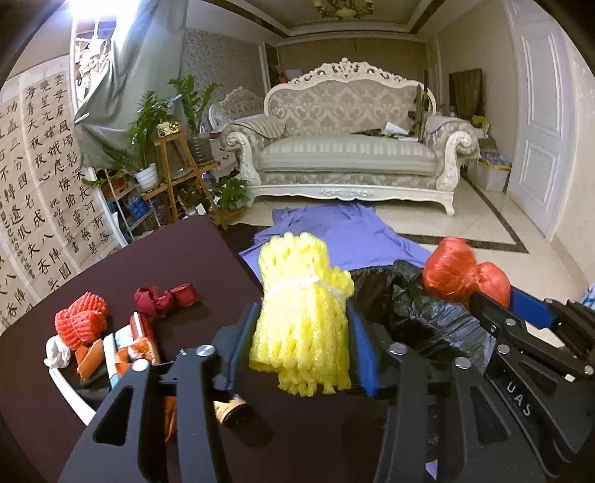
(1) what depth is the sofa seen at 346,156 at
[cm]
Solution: The depth is 136.8 centimetres.
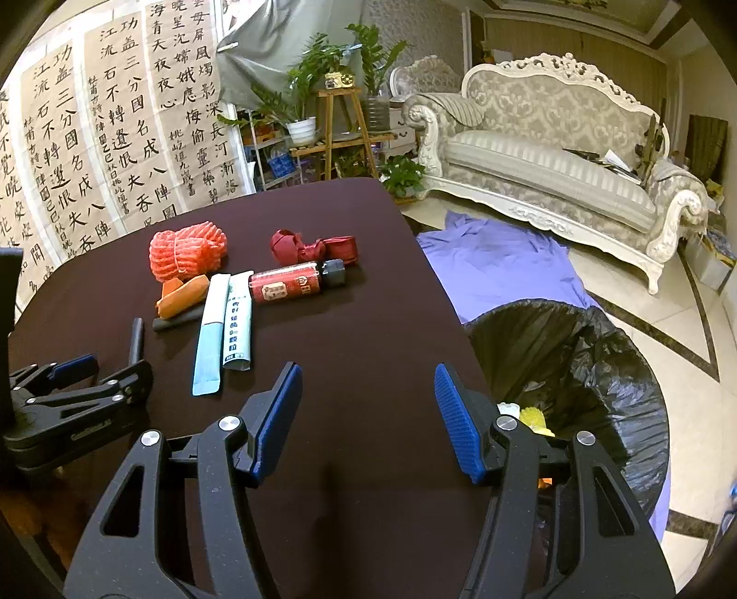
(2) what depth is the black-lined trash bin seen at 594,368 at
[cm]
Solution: The depth is 24.6 centimetres.
